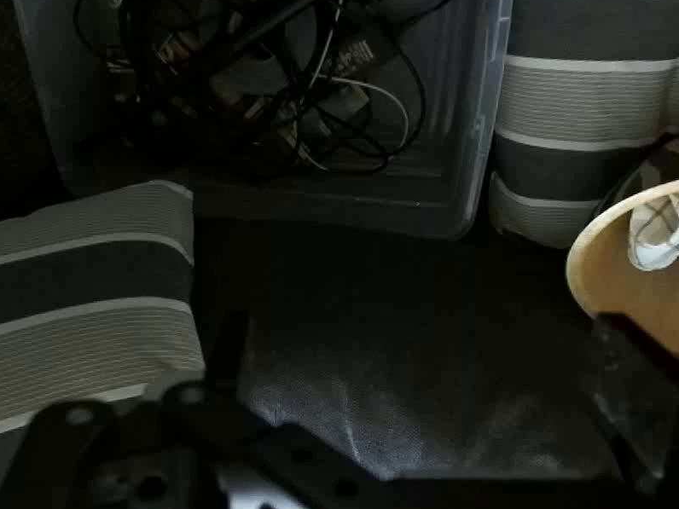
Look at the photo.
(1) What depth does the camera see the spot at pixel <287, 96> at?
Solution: Somewhere near 84.2 centimetres.
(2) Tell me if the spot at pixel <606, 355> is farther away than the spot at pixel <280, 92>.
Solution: nope
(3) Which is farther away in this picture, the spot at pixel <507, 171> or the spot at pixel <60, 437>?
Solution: The spot at pixel <507, 171> is further.
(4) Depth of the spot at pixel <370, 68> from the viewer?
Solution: Roughly 80.1 centimetres.
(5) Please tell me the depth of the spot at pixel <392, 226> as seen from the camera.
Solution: Somewhere near 79.9 centimetres.
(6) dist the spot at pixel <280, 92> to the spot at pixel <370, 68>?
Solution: About 12.8 centimetres.
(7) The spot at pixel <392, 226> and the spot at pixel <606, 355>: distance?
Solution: 64.6 centimetres or so.
